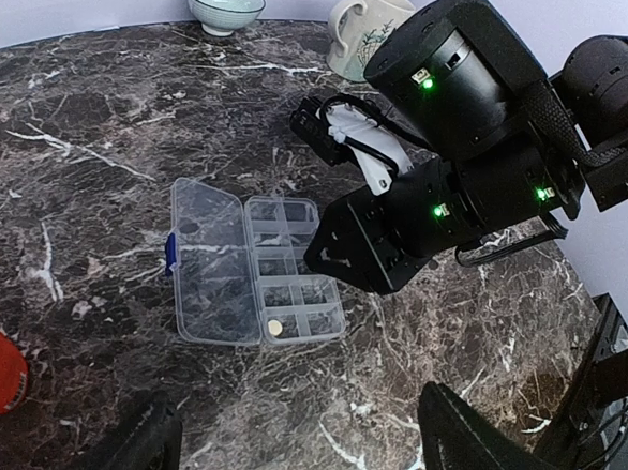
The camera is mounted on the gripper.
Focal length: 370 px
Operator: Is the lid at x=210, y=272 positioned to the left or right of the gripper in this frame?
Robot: left
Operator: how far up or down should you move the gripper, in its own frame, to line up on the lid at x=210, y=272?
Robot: 0.069 m down
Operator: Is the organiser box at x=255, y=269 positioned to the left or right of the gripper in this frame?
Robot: left
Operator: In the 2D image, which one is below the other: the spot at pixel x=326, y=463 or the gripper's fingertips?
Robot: the spot at pixel x=326, y=463
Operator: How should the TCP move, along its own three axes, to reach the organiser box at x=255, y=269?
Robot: 0.034 m to the left; 0.075 m down; 0.191 m forward
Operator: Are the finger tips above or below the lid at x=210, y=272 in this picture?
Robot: below
